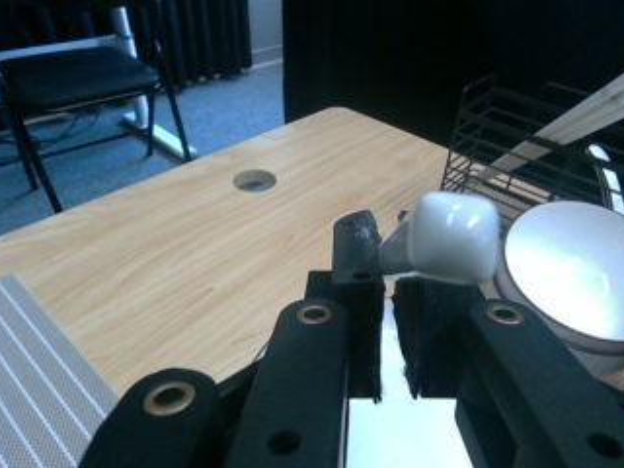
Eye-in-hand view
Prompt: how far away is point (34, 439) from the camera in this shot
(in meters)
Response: That's 0.266 meters.

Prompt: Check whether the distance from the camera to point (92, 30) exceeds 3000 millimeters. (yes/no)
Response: no

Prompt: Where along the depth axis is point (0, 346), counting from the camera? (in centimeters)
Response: It's 31.7 centimeters away.

